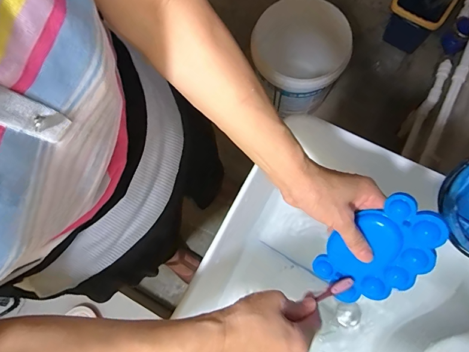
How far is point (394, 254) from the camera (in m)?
0.378
